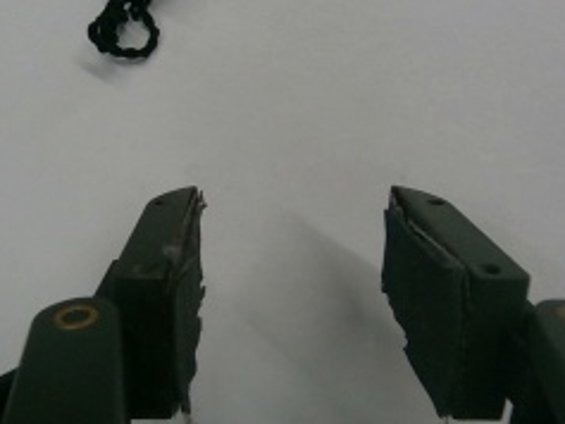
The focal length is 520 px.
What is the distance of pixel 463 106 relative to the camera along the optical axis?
5.73 inches

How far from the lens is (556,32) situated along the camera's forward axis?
15.6 centimetres

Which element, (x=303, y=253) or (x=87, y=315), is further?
(x=303, y=253)

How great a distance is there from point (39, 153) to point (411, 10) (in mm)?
116

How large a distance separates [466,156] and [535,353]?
0.082m

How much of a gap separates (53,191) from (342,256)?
0.253ft

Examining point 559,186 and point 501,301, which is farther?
point 559,186

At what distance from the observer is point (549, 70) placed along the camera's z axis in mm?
150

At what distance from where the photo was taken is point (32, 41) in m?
0.152

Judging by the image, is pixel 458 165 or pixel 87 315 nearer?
pixel 87 315

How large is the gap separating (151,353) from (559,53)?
143 millimetres

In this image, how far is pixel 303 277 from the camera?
127 mm

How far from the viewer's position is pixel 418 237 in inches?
3.35

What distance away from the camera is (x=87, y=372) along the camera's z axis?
0.189ft

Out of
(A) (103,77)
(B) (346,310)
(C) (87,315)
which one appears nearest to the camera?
(C) (87,315)

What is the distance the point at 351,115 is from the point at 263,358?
0.226ft

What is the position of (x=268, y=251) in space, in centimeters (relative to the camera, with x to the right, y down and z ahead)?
(-0.4, 1.0, 12.9)

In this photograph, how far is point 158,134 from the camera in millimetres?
140

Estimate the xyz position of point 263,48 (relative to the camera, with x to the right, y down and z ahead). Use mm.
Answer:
(-6, -48, 152)

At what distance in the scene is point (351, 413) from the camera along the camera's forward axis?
0.117 m

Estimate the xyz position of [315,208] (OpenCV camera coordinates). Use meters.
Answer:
(0.008, -0.001, 0.134)

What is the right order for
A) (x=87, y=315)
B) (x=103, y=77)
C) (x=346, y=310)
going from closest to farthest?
1. (x=87, y=315)
2. (x=346, y=310)
3. (x=103, y=77)

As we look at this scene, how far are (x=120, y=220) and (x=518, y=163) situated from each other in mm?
105
